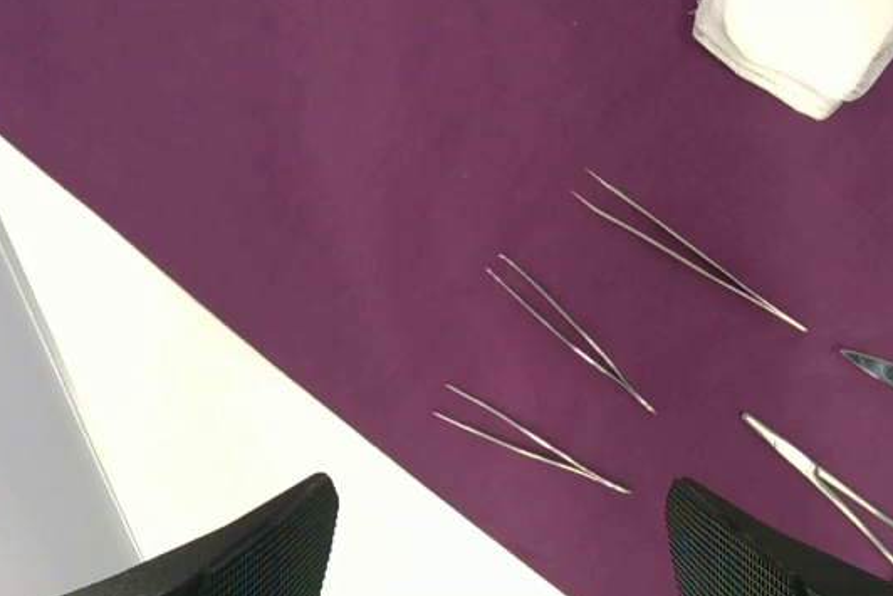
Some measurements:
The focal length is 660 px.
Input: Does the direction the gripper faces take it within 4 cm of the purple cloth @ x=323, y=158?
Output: No.
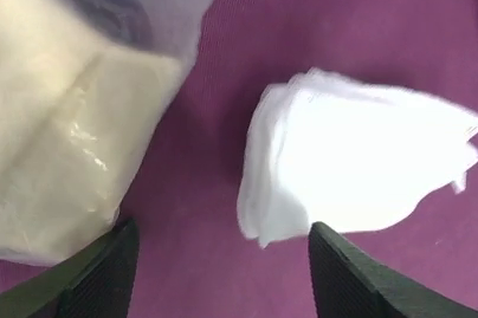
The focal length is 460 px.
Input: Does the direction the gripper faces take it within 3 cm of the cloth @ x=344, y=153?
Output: No.
